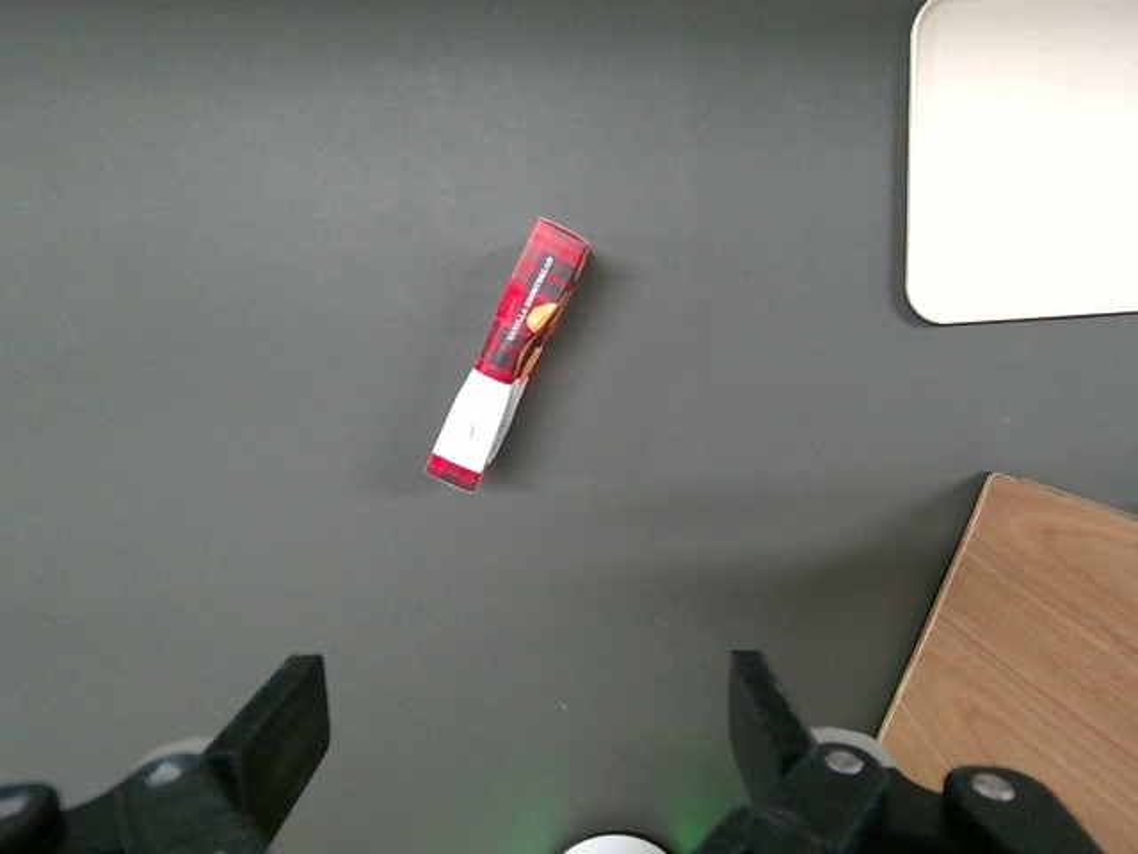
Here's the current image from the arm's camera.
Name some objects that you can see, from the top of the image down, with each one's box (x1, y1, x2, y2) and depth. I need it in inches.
white tray: [907, 0, 1138, 324], 22.7 in
red and white box: [427, 219, 589, 491], 19.8 in

